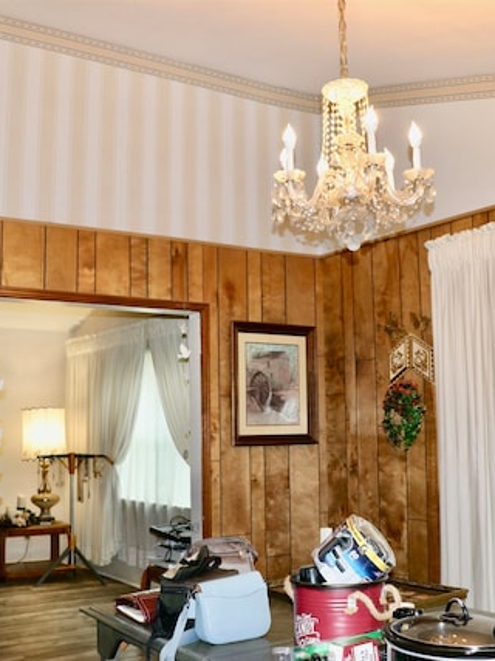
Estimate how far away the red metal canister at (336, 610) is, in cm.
199.9
